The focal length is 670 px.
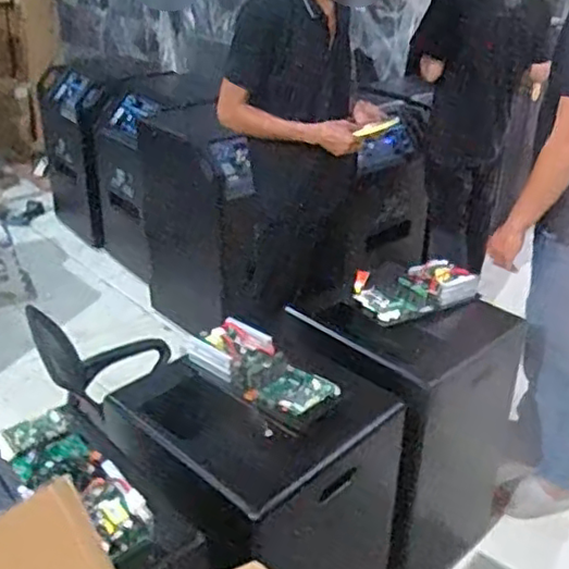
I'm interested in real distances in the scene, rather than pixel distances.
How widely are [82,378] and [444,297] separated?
1065mm

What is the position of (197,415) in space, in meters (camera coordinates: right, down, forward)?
(-0.163, 0.245, 1.283)

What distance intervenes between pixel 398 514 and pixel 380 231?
4.919 feet

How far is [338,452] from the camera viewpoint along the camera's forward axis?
1171 millimetres

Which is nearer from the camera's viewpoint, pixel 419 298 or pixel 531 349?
pixel 419 298

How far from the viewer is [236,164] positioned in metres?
2.29

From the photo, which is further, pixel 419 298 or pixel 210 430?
pixel 419 298

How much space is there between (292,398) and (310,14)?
0.97 meters

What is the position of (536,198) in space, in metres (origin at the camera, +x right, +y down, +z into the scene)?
(0.580, -0.197, 1.518)

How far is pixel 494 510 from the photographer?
1897 mm

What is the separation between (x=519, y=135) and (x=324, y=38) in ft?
3.48

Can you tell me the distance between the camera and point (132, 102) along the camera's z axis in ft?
9.24

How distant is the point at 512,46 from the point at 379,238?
89.4cm

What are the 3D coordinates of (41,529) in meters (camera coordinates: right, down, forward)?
(-0.267, 0.269, 0.762)

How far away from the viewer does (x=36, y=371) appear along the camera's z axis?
2.36 m

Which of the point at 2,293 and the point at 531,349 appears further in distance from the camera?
the point at 2,293

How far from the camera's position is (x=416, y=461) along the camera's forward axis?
1.40 meters

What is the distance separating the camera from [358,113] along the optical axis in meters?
1.81

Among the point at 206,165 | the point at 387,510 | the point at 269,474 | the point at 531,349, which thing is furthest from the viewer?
the point at 206,165

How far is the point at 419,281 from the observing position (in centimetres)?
156.8

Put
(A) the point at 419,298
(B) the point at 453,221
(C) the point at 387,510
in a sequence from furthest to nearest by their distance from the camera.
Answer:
(B) the point at 453,221, (A) the point at 419,298, (C) the point at 387,510

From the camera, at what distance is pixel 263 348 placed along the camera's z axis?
1323 mm

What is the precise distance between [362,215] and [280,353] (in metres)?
1.45
